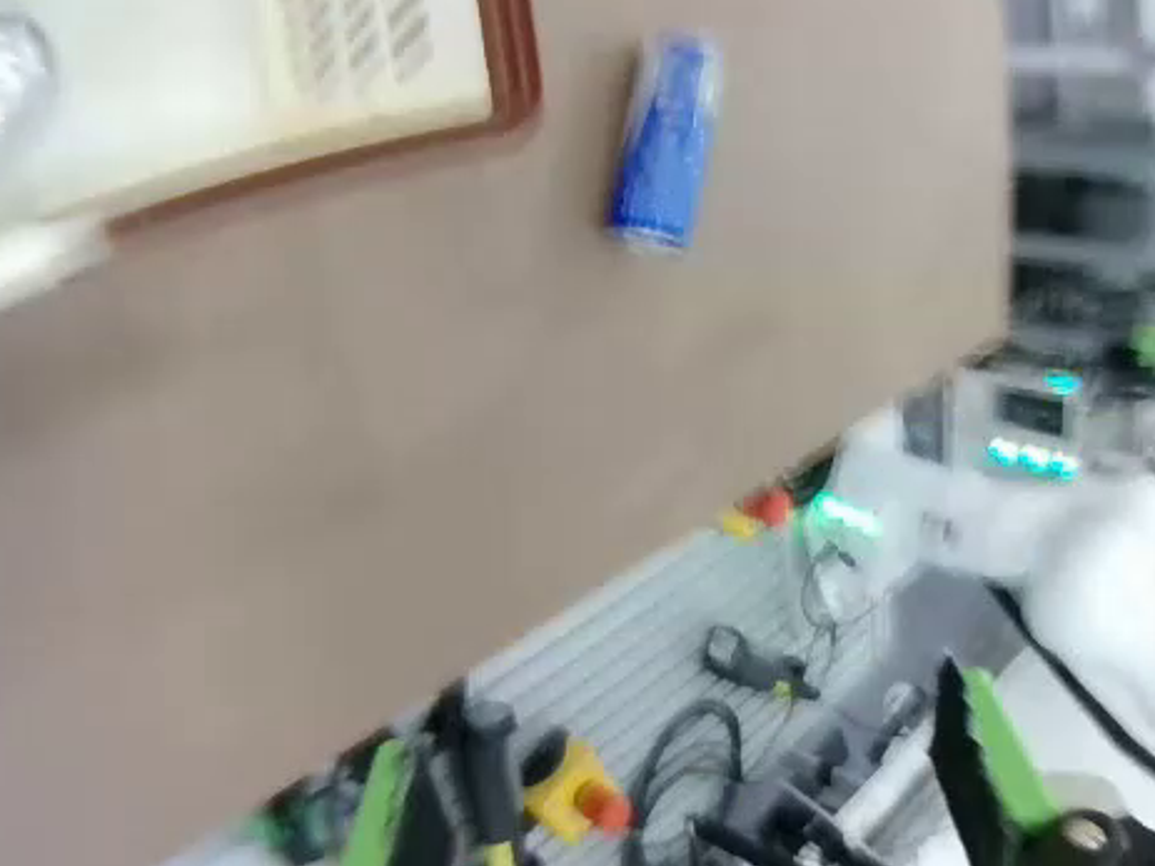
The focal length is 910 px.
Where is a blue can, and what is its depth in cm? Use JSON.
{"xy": [674, 106], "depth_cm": 52.5}
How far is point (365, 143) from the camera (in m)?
0.238
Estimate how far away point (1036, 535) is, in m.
0.891
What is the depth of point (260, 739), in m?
0.479
